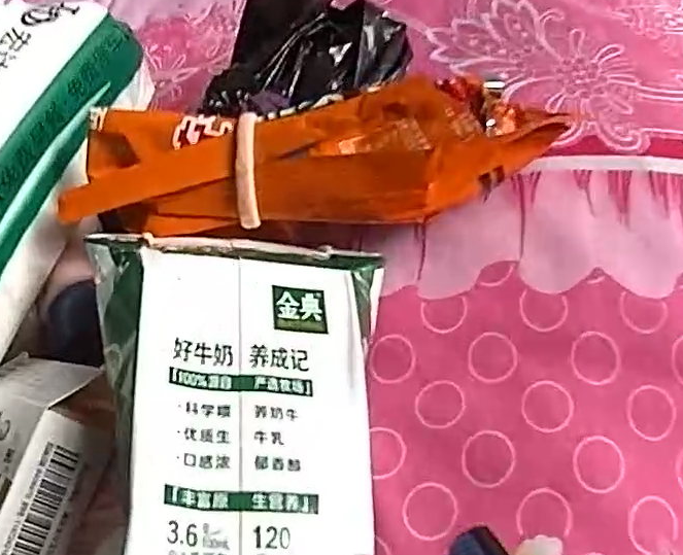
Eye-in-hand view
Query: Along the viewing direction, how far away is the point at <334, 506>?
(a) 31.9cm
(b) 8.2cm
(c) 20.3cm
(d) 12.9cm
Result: (d)
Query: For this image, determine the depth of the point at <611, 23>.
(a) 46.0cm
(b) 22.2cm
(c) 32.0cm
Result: (b)
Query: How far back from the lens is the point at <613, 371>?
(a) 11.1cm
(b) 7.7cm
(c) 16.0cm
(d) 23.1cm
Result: (c)
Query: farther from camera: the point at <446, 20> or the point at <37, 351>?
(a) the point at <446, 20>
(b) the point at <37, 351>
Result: (a)
